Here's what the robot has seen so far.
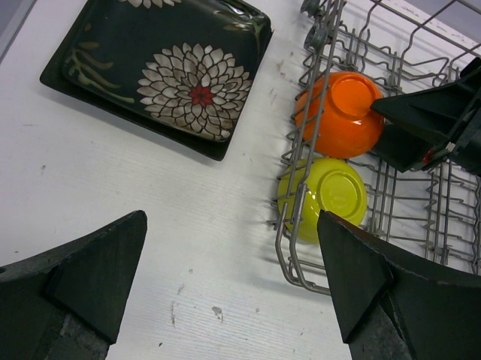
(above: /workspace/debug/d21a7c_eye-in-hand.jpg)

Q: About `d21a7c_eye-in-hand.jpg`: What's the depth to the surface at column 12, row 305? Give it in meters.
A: 0.065
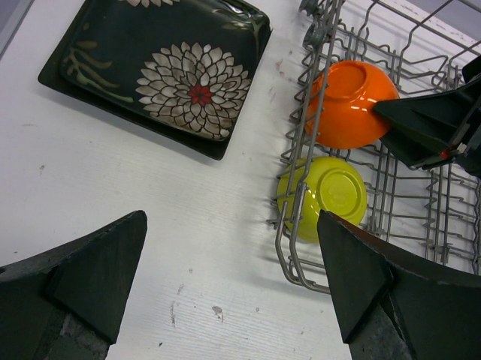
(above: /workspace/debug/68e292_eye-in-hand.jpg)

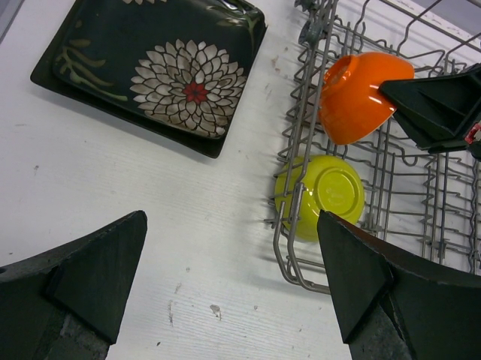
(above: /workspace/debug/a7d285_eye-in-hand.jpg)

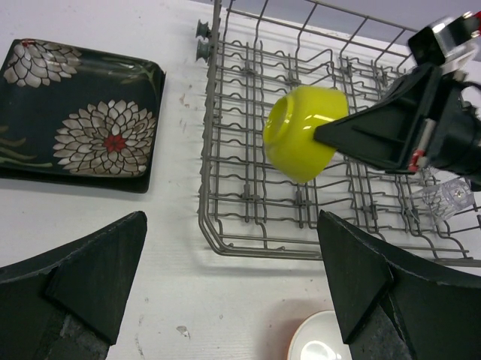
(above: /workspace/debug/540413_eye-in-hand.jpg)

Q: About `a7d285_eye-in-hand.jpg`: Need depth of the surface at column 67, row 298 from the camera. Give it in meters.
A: 0.085
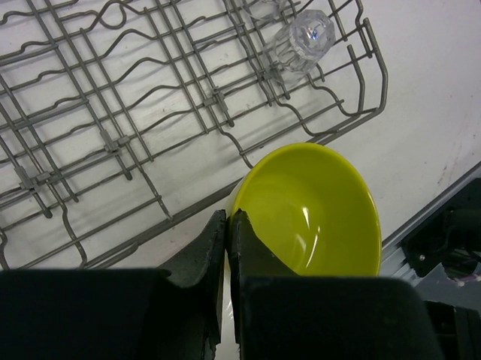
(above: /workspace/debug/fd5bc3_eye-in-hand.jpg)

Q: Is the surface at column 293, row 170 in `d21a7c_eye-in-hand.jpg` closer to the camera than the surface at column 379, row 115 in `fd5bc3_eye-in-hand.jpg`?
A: Yes.
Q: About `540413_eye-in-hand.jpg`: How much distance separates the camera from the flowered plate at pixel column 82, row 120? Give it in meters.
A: 0.391
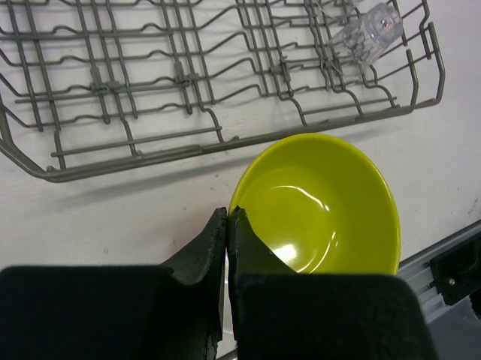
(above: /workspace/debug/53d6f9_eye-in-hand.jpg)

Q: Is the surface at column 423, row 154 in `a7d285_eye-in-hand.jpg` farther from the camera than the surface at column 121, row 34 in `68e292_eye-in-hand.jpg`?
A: Yes.
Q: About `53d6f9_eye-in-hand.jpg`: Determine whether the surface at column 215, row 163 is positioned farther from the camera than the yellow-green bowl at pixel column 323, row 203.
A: Yes.
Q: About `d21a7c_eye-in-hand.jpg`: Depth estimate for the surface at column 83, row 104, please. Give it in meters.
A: 0.327
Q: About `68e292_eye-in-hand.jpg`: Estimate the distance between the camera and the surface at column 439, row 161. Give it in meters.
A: 0.316
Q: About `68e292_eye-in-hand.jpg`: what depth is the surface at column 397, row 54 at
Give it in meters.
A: 0.475
